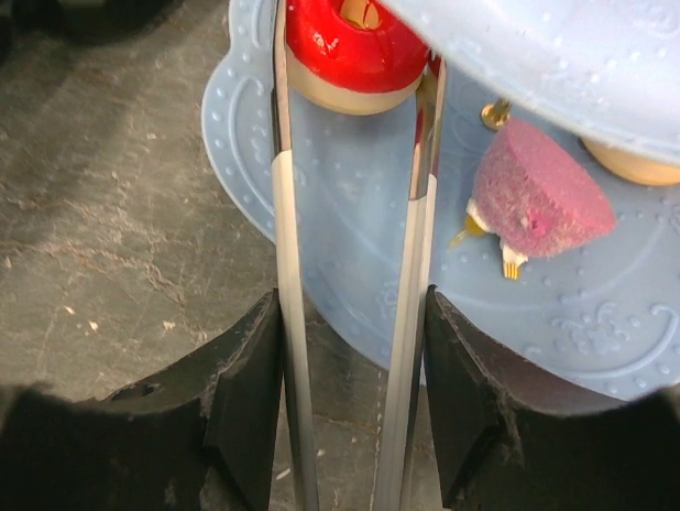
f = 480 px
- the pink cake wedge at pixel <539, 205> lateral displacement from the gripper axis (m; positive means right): 0.064
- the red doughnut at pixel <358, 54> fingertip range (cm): 8.4
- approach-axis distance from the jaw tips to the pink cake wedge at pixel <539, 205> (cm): 3.4
